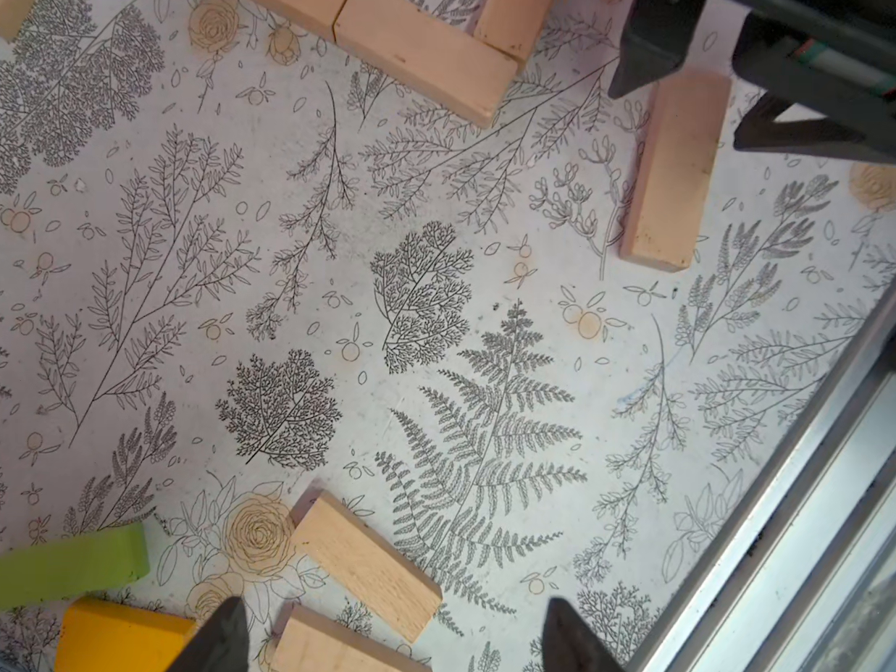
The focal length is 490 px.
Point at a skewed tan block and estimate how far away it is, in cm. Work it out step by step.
Location: (657, 241)
Opposite edges: (641, 159), (710, 175)
Size in the image = √((710 − 641)² + (175 − 159)²) = 71 px
Physical size ≈ 3.4 cm
Distance = focal length × physical size / size in the image = 490 × 3.4 / 71 = 23.5 cm
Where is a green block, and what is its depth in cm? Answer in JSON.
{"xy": [101, 561], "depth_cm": 23.6}
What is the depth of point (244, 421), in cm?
24.7
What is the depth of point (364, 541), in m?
0.23
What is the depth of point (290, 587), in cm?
24.5
